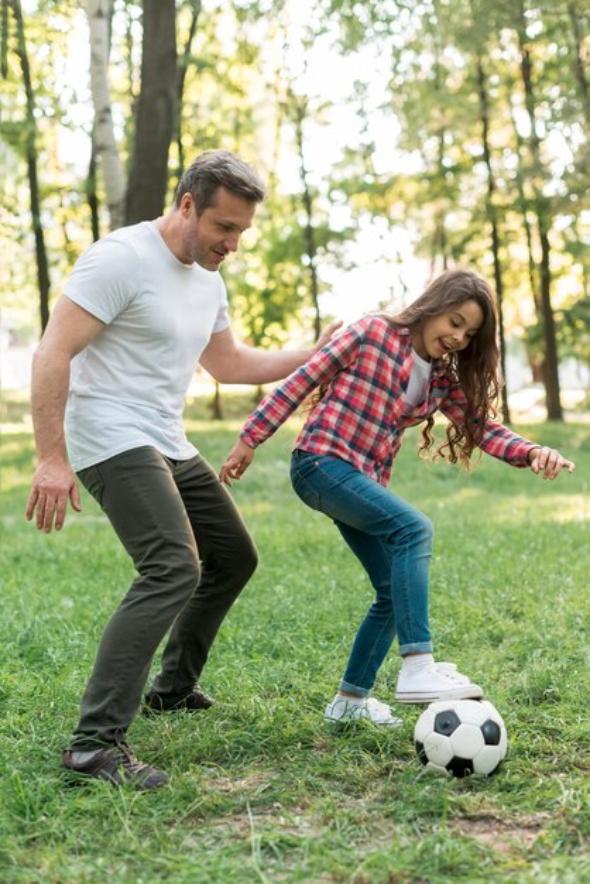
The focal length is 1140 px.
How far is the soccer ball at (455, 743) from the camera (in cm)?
410.2
